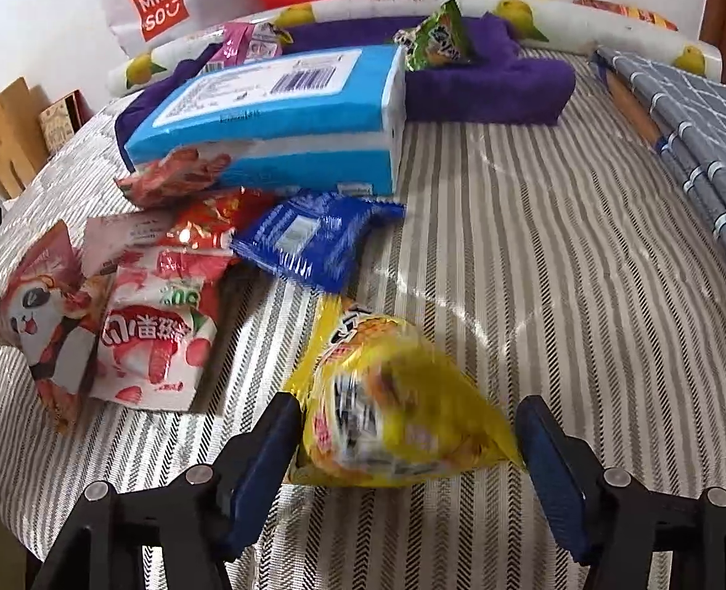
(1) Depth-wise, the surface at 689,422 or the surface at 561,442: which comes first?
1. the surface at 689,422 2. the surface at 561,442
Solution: 2
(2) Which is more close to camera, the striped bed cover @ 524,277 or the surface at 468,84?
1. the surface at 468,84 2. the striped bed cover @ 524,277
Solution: 2
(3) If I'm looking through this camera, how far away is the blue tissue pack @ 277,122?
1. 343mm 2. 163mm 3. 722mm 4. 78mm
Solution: 2
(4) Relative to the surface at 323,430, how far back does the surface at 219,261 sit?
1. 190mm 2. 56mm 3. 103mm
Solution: 2
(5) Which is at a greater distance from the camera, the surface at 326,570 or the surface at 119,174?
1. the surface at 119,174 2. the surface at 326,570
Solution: 1
